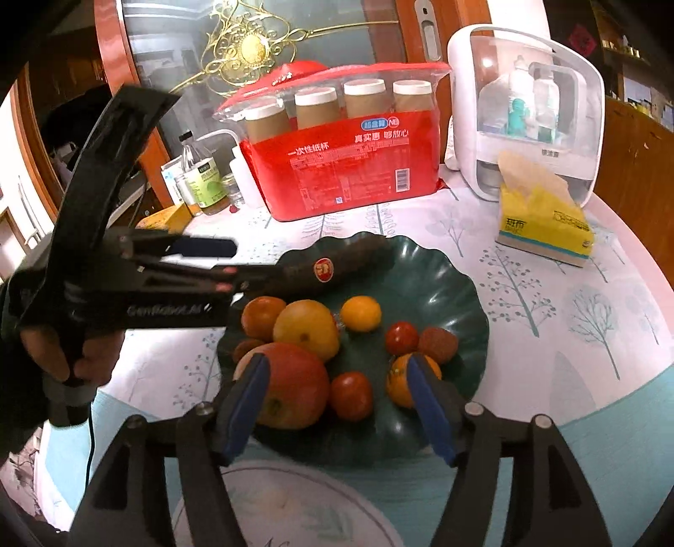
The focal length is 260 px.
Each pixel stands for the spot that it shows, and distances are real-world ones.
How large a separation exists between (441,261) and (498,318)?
0.263ft

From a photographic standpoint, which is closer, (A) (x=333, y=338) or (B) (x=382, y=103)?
(A) (x=333, y=338)

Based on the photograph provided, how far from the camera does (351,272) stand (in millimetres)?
259

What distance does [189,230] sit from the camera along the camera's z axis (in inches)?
19.03

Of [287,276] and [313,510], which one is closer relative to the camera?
[313,510]

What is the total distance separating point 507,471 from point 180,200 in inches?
29.48

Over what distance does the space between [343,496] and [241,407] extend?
0.13 meters

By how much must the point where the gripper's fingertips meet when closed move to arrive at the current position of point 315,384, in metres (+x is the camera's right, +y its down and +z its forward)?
(-0.015, 0.022, 0.024)

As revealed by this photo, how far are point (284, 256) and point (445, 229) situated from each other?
207mm

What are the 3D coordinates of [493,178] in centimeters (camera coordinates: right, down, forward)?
(23.4, -16.8, 31.0)

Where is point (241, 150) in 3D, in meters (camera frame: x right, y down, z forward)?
(-0.133, -0.195, 0.301)

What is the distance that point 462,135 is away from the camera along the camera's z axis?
0.30 meters

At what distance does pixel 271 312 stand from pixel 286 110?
0.26 m

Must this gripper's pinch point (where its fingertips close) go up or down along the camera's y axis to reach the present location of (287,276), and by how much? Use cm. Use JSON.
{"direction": "up", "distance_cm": 5.0}

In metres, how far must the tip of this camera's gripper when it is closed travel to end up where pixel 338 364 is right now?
0.09

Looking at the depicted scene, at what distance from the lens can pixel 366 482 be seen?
144 mm

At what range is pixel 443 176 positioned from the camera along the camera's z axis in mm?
419

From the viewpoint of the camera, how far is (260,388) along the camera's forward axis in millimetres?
102

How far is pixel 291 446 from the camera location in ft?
0.51

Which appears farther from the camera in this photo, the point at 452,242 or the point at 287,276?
the point at 452,242

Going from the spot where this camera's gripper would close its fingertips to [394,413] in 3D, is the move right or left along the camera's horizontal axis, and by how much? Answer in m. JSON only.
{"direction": "right", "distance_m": 0.041}

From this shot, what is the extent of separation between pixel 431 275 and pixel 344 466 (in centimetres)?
18.6

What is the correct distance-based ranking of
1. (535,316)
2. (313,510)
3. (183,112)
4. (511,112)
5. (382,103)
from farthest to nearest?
(183,112) → (511,112) → (382,103) → (535,316) → (313,510)

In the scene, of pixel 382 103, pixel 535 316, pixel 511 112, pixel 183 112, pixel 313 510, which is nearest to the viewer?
pixel 313 510

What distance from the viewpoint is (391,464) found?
5.92 inches

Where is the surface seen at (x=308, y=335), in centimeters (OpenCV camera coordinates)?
(-2.1, 3.3, 18.4)

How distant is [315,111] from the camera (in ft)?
0.86
